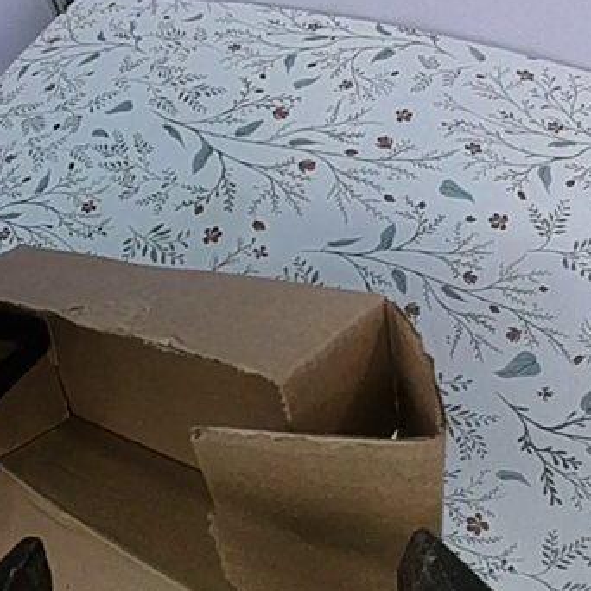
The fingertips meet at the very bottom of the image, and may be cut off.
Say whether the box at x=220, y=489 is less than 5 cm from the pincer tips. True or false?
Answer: true
